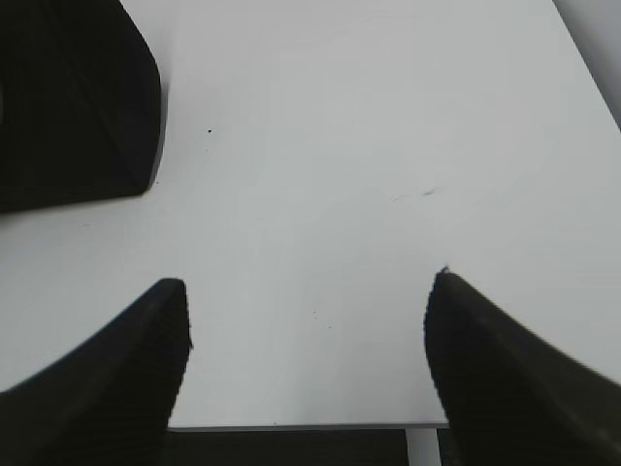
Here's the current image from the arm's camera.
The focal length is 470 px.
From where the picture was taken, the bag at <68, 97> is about 349mm away.
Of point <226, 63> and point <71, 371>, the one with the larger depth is point <226, 63>.
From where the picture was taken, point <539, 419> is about 69mm away.
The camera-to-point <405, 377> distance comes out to 318mm.
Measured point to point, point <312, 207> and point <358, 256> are 60mm apart.
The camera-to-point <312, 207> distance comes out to 400mm.
